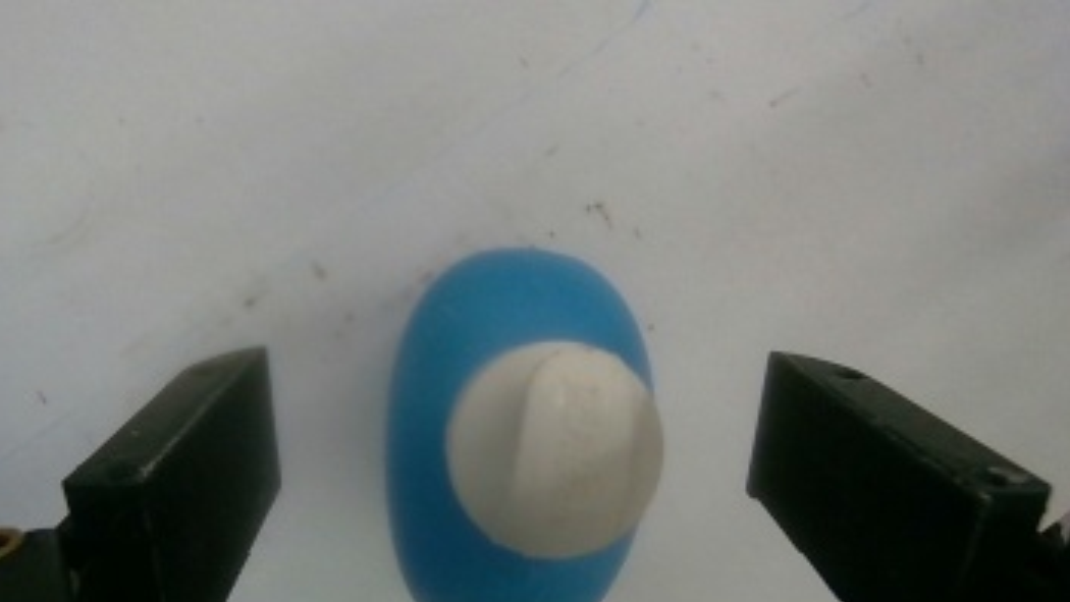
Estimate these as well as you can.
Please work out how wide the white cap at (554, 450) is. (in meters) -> 0.031 m
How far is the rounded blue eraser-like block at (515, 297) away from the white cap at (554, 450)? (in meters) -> 0.038 m
